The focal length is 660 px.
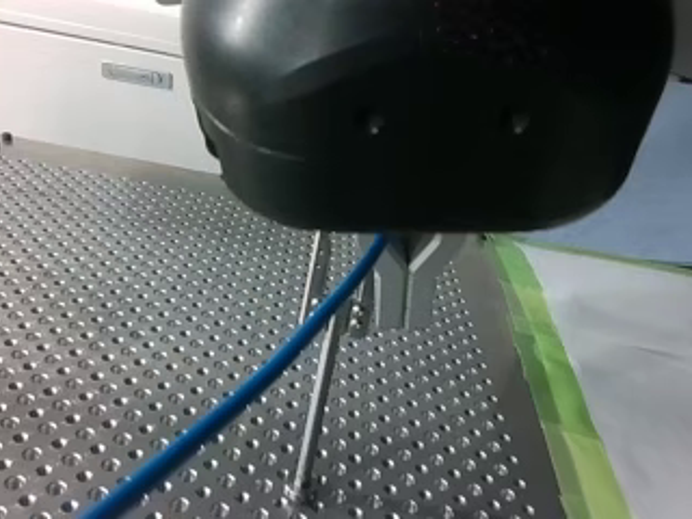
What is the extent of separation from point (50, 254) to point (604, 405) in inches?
17.42

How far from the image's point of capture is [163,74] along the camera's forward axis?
117.0 cm

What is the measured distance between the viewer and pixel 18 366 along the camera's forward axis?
0.40 m

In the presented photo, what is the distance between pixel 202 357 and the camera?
1.438 feet

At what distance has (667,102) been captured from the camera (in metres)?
1.07

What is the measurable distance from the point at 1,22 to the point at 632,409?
44.11 inches

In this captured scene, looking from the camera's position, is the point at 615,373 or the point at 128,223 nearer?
the point at 615,373

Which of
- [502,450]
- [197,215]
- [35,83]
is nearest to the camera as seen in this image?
[502,450]

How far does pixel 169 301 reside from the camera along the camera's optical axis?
49.8 centimetres

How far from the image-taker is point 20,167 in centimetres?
66.5

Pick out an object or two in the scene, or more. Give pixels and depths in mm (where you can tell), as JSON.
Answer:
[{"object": "cable", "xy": [247, 394]}, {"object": "thin clip post", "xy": [323, 379], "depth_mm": 316}]

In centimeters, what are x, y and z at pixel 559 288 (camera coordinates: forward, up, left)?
(65.7, -2.9, -21.4)

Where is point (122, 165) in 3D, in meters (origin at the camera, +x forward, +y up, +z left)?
(0.722, 0.102, 0.243)

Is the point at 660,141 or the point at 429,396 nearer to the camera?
the point at 429,396

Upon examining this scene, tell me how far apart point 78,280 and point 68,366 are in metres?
0.11

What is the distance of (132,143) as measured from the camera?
1221 mm

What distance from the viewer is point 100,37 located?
44.60 inches

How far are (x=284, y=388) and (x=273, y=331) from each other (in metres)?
0.07
